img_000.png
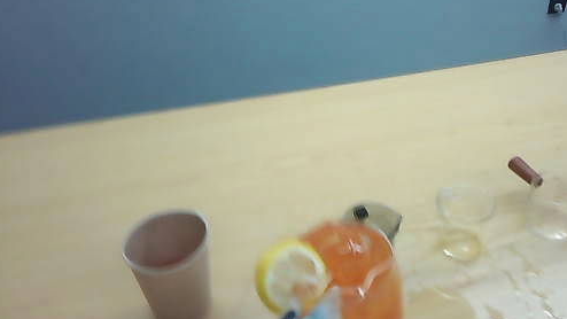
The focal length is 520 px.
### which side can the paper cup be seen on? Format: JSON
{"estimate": "left"}

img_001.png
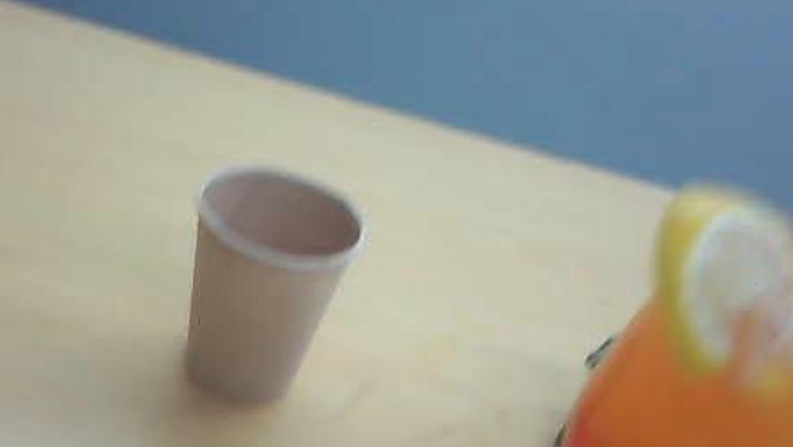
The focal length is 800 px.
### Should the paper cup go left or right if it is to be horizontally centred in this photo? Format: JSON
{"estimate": "right"}

